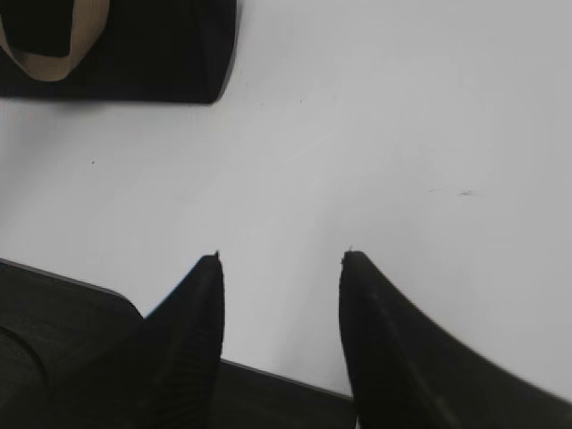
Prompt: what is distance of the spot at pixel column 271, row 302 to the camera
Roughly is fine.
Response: About 0.32 meters

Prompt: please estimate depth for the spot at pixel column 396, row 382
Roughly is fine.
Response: About 0.07 meters

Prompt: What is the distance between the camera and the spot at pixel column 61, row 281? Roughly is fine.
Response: About 0.35 meters

